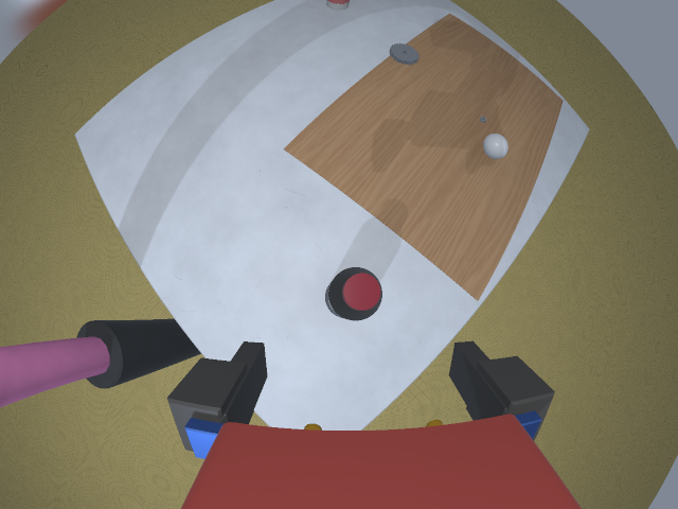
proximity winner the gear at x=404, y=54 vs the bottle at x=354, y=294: the bottle
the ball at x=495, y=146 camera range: 14 inches
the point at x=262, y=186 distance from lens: 14 inches
